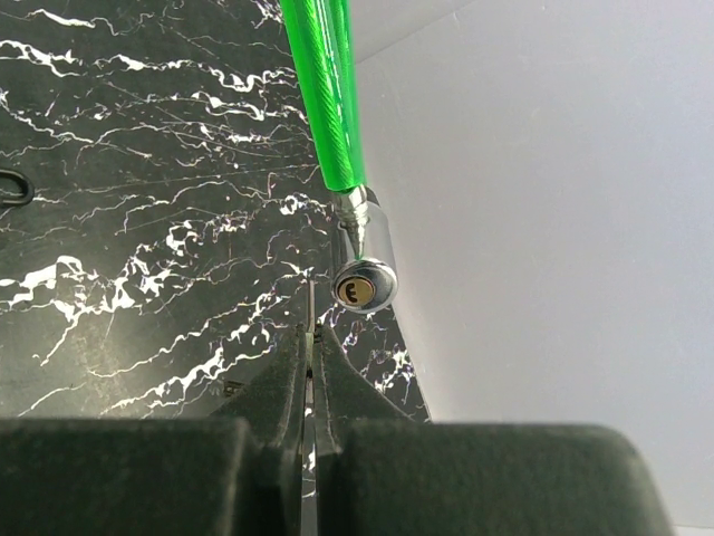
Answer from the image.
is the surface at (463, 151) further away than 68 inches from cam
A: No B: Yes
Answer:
A
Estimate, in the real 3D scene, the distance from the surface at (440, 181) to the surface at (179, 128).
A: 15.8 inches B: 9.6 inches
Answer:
A
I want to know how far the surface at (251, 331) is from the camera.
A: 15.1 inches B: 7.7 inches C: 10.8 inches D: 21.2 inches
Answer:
D
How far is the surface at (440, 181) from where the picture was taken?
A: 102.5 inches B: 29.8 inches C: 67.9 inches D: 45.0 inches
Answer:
B
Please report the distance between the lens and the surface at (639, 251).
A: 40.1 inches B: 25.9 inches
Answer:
B
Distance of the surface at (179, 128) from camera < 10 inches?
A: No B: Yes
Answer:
A
